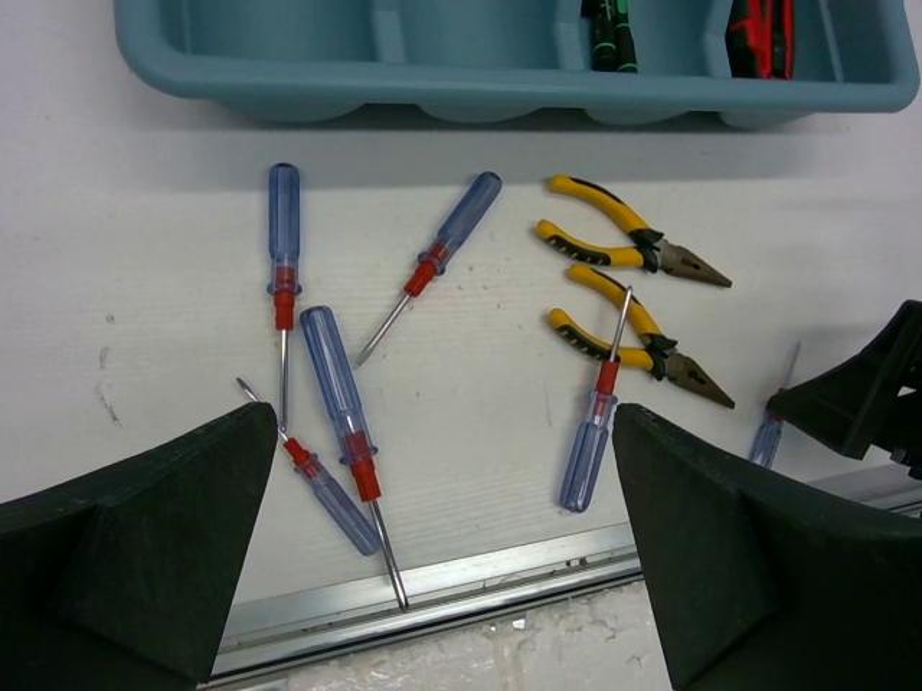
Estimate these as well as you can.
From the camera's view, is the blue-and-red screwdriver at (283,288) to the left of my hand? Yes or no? yes
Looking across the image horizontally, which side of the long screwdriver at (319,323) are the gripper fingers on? right
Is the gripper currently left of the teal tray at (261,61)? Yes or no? no
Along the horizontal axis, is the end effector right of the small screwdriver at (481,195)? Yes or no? no
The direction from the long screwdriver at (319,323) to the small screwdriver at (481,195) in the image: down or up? up
